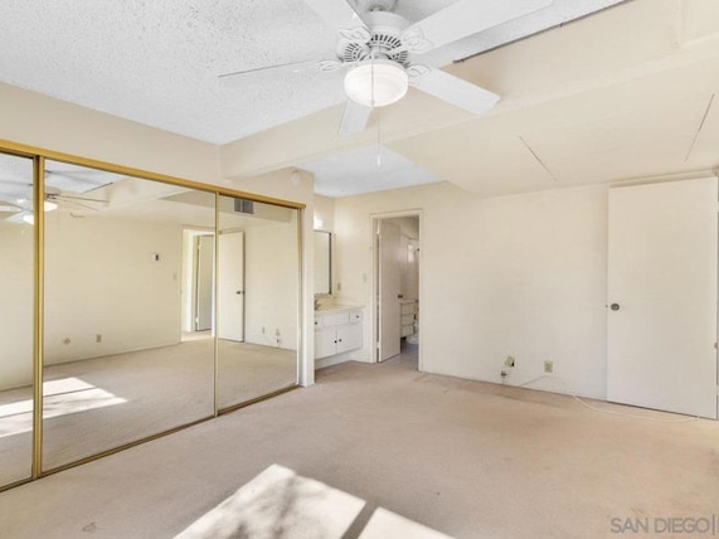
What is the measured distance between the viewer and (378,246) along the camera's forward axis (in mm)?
5196

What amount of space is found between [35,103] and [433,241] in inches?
153

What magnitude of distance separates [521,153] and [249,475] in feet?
9.64

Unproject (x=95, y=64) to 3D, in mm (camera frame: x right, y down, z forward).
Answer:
(-1470, -1136, 1999)

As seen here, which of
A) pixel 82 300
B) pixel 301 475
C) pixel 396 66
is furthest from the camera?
pixel 82 300

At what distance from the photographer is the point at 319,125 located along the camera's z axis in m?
2.64

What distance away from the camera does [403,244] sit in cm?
600

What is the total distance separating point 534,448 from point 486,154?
219 cm

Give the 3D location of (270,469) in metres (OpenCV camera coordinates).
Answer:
(-0.58, 1.29, 2.33)

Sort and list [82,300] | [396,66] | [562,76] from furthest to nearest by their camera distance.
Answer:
1. [82,300]
2. [562,76]
3. [396,66]

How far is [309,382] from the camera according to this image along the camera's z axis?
13.3 feet

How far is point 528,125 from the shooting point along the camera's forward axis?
2194 millimetres

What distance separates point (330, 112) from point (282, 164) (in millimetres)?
625

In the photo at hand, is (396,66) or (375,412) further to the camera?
(375,412)

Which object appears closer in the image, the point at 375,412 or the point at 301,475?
the point at 301,475

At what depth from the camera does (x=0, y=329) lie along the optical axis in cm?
225

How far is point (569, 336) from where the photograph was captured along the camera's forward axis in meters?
3.79

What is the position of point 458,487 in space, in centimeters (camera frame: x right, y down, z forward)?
(58, 128, 211)

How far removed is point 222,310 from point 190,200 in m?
1.06

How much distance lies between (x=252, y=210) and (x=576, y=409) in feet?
12.0

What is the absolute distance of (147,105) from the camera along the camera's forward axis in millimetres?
2473

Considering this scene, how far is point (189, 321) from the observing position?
3.49m

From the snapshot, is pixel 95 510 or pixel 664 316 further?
pixel 664 316
